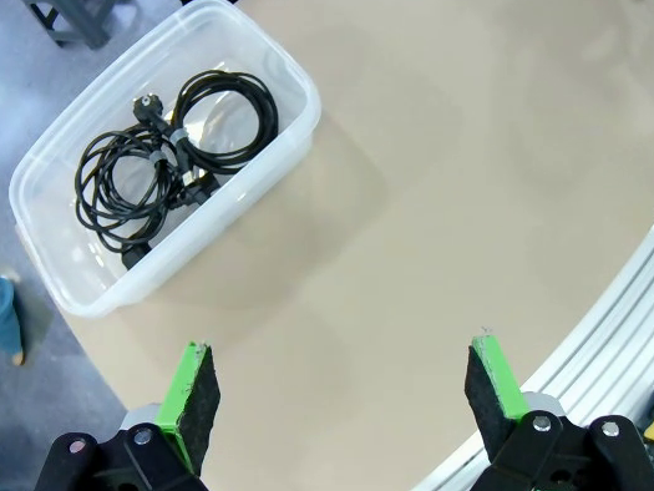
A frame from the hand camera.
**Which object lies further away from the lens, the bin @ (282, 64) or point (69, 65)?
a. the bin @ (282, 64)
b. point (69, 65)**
b.

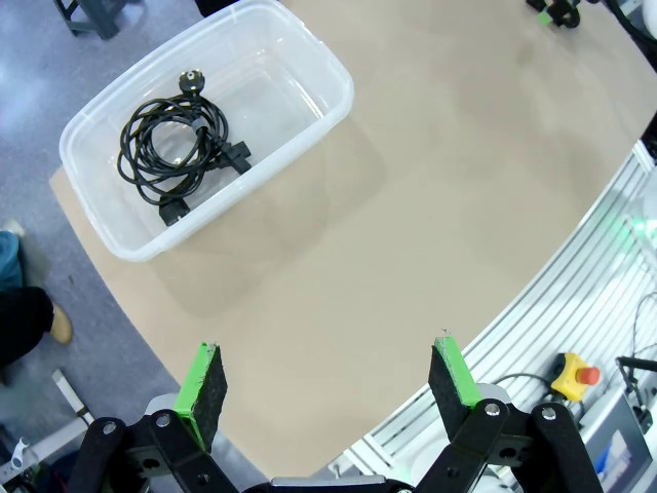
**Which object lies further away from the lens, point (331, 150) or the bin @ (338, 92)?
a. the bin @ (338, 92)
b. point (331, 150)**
b.

